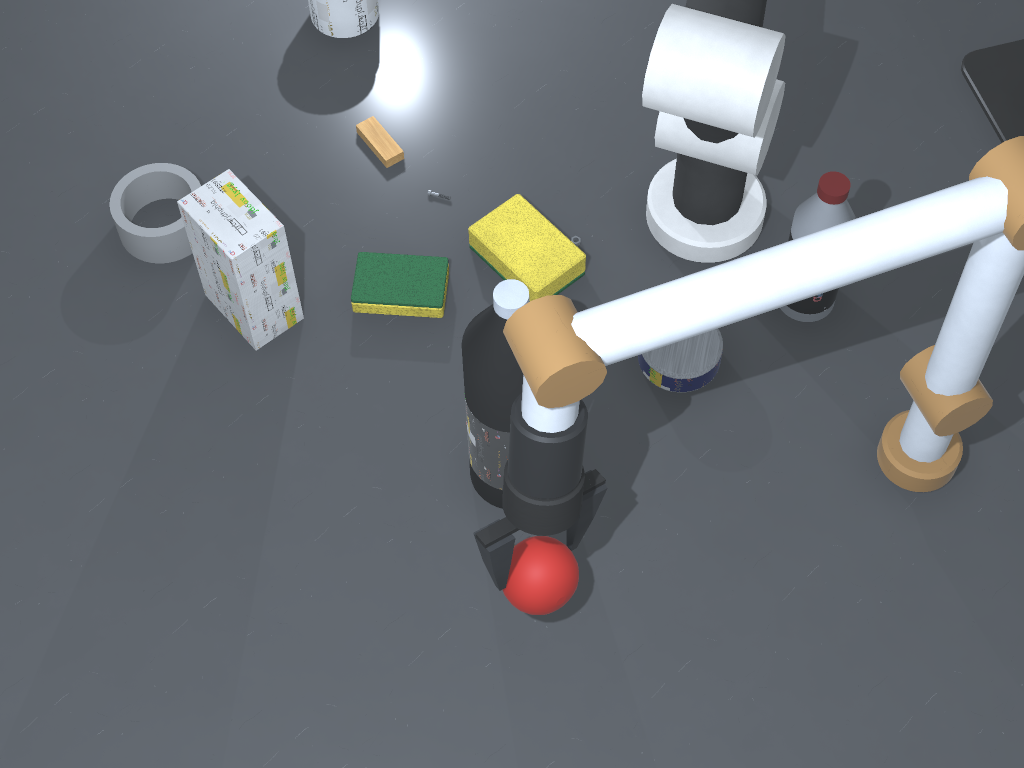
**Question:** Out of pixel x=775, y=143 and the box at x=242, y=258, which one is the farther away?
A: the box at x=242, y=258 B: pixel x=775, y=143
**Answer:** B

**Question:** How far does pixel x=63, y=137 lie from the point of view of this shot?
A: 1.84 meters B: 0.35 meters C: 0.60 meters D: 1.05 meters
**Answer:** A

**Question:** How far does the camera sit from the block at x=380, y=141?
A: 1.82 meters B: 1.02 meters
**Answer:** A

